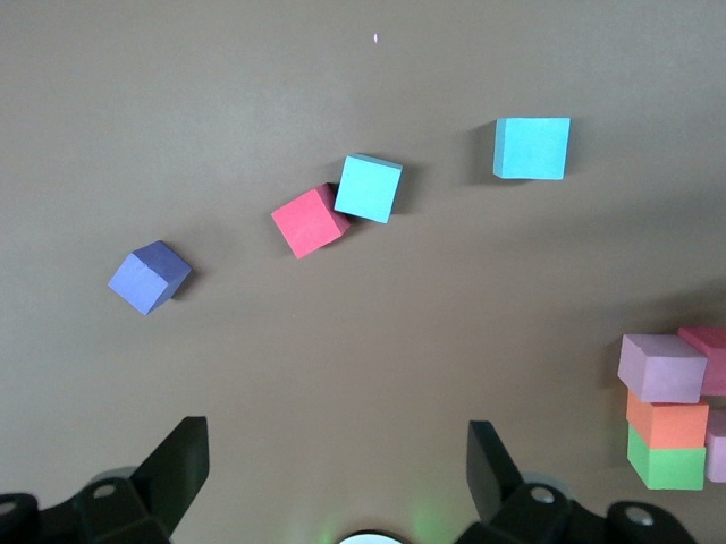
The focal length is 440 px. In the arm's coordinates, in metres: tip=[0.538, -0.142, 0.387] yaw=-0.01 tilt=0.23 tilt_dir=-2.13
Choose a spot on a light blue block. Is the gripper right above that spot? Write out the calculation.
Light blue block: pixel (530, 146)
Spot straight below the gripper: (396, 238)
Gap right in the image ≈ 0.137 m
Gap up in the image ≈ 0.106 m
Image right, in the arm's axes = (cos(yaw), sin(yaw)) = (cos(-0.01), sin(-0.01)) = (1.000, -0.010)
Image up, in the arm's axes = (-sin(yaw), cos(yaw)) = (0.010, 1.000)
Move = gap right × image right + gap up × image up = 0.137 × (1.000, -0.010) + 0.106 × (0.010, 1.000) = (0.138, 0.105) m
Goal = tip + move = (0.538, -0.142) + (0.138, 0.105) = (0.676, -0.037) m
Distance to move = √(0.138² + 0.105²) = 0.173 m
Lined up (within 0.02 m)? 0.173 ≥ 0.02, so no
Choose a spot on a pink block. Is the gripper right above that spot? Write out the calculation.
Pink block: pixel (309, 221)
Spot straight below the gripper: (396, 238)
Gap right in the image ≈ -0.092 m
Gap up in the image ≈ 0.030 m
Image right, in the arm's axes = (cos(yaw), sin(yaw)) = (cos(-0.01), sin(-0.01)) = (1.000, -0.010)
Image up, in the arm's axes = (-sin(yaw), cos(yaw)) = (0.010, 1.000)
Move = gap right × image right + gap up × image up = -0.092 × (1.000, -0.010) + 0.030 × (0.010, 1.000) = (-0.092, 0.031) m
Goal = tip + move = (0.538, -0.142) + (-0.092, 0.031) = (0.446, -0.111) m
Distance to move = √((-0.092)² + 0.031²) = 0.097 m
Lined up (within 0.02 m)? 0.097 ≥ 0.02, so no
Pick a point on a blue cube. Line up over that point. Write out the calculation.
Blue cube: pixel (152, 272)
Spot straight below the gripper: (396, 238)
Gap right in the image ≈ -0.291 m
Gap up in the image ≈ -0.032 m
Image right, in the arm's axes = (cos(yaw), sin(yaw)) = (cos(-0.01), sin(-0.01)) = (1.000, -0.010)
Image up, in the arm's axes = (-sin(yaw), cos(yaw)) = (0.010, 1.000)
Move = gap right × image right + gap up × image up = -0.291 × (1.000, -0.010) + (-0.032) × (0.010, 1.000) = (-0.291, -0.029) m
Goal = tip + move = (0.538, -0.142) + (-0.291, -0.029) = (0.247, -0.171) m
Distance to move = √((-0.291)² + (-0.029)²) = 0.292 m
Lined up to begin with (within 0.02 m)? 0.292 ≥ 0.02, so no
